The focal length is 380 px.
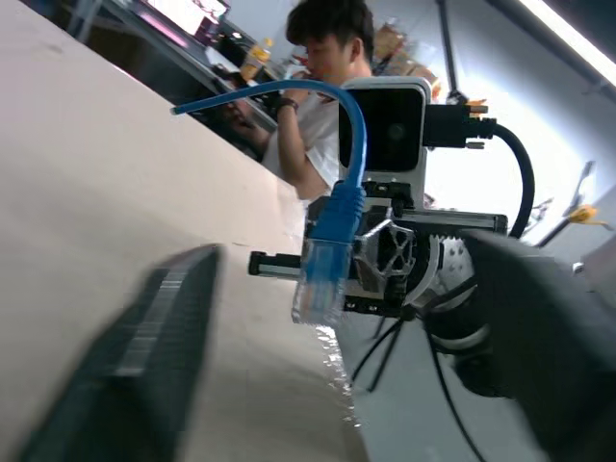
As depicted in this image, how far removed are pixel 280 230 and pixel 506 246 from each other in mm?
402

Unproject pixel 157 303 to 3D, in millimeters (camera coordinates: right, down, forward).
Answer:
(-27, 13, 67)

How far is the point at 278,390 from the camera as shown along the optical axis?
0.245 metres

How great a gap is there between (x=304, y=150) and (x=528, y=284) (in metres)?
0.998

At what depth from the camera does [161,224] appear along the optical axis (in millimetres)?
311

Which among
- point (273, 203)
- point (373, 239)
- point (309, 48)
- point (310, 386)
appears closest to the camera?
point (373, 239)

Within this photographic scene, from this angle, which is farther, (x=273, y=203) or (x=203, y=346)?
(x=273, y=203)

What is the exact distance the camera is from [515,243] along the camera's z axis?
86 millimetres

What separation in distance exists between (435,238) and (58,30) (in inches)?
23.45

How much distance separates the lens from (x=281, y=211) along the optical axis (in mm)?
536

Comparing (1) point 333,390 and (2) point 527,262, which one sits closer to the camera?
(2) point 527,262

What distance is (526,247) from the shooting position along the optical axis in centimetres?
8.3

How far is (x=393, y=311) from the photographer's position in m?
0.160

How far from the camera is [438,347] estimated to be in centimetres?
31.7

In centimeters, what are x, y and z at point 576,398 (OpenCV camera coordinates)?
(4.3, 2.7, 6.0)

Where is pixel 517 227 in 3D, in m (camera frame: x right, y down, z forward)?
(0.105, -0.002, 0.189)

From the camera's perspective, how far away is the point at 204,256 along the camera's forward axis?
0.091 meters

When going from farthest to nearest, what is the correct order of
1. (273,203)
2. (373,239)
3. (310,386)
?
(273,203) > (310,386) > (373,239)

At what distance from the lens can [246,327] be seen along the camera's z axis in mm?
275

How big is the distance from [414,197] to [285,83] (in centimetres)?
8.8

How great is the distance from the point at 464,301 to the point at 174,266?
25.6 cm

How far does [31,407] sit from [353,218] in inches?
5.73

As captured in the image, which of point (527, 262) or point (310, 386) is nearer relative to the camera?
point (527, 262)
